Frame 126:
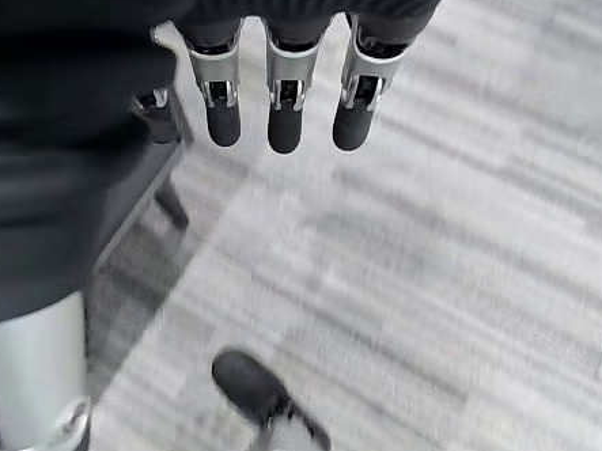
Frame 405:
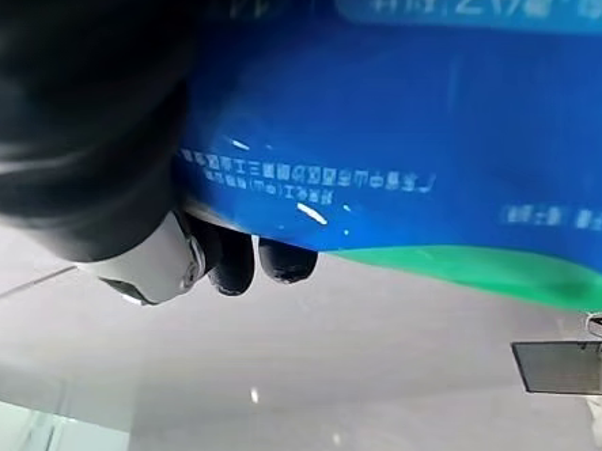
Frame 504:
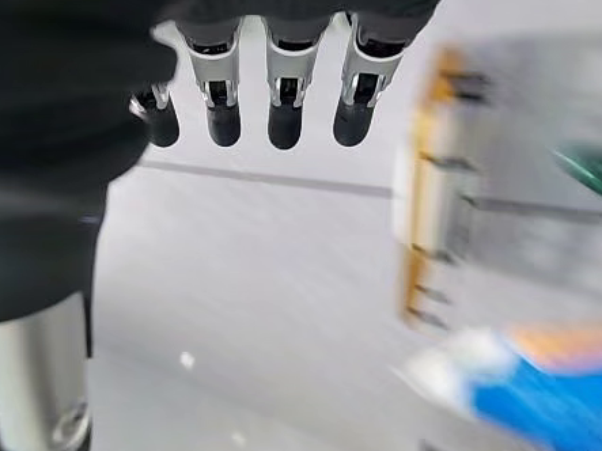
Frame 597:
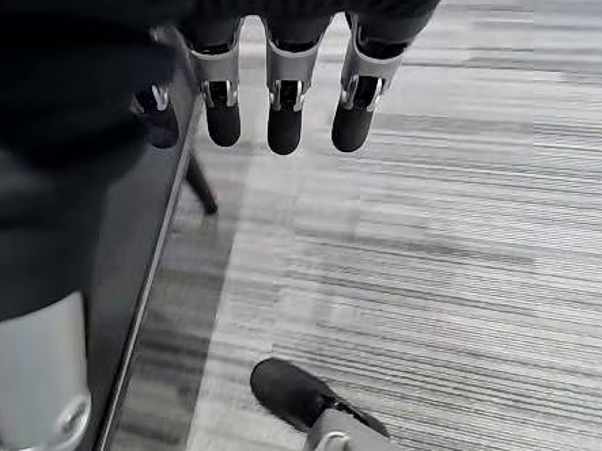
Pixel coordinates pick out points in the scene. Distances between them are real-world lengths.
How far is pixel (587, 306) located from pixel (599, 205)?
~14.8cm.
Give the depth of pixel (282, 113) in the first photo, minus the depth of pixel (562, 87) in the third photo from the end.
11.1cm.
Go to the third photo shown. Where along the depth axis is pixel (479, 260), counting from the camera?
~62.5cm.
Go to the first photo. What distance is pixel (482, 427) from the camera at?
~58.0cm.
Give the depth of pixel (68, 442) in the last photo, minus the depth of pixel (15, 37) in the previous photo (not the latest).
4.1cm.
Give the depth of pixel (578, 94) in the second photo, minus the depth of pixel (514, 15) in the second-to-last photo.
-34.5cm.
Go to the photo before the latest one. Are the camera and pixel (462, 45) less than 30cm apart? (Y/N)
N.
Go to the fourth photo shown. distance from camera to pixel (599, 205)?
~64.9cm.
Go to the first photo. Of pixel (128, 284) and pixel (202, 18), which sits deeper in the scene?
Pixel (128, 284).
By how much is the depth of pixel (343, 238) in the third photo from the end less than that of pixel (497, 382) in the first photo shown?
51.1cm.
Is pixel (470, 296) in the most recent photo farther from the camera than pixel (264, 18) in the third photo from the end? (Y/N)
Y.
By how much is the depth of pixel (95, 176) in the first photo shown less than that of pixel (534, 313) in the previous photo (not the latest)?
59.0cm.
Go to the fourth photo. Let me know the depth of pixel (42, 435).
~8.2cm.
